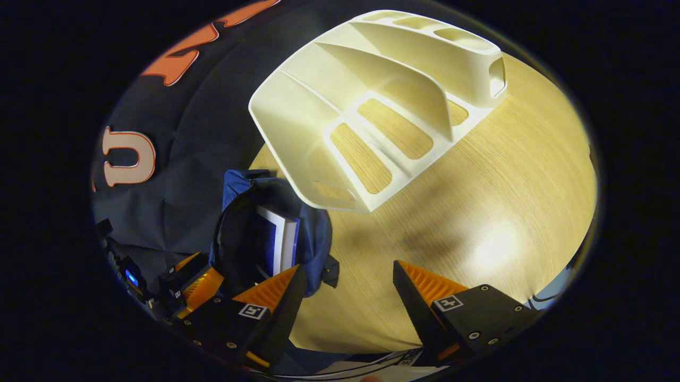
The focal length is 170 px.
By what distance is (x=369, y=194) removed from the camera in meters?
0.263

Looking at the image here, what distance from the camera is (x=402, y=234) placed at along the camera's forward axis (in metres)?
0.222

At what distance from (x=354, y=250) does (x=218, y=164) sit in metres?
0.504

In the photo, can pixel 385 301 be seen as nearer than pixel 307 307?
Yes

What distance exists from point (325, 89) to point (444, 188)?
263 millimetres

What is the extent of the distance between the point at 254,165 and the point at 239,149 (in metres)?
0.088

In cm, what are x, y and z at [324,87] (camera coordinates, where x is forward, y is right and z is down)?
(24.2, -2.8, -21.3)

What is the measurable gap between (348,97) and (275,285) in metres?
0.344

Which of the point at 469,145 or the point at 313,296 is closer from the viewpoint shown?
the point at 469,145

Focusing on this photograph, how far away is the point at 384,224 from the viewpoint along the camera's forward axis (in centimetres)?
24.1

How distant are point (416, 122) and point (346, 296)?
36.2cm

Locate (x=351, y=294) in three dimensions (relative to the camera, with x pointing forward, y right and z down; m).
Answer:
(0.259, 0.020, 0.203)

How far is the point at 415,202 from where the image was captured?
21.6 centimetres

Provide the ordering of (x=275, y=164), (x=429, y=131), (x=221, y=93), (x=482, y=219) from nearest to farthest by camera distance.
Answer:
(x=482, y=219), (x=429, y=131), (x=221, y=93), (x=275, y=164)

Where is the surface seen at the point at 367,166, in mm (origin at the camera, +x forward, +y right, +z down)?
(271, 44, -52)

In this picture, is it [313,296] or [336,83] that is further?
[313,296]

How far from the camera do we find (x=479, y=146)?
0.161m

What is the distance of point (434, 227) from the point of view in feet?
0.638

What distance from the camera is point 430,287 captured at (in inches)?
3.40

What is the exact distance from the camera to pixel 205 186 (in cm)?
44.0

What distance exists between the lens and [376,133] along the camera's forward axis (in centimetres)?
26.6

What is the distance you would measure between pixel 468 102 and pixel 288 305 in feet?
1.083

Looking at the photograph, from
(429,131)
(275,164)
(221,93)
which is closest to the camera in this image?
(429,131)
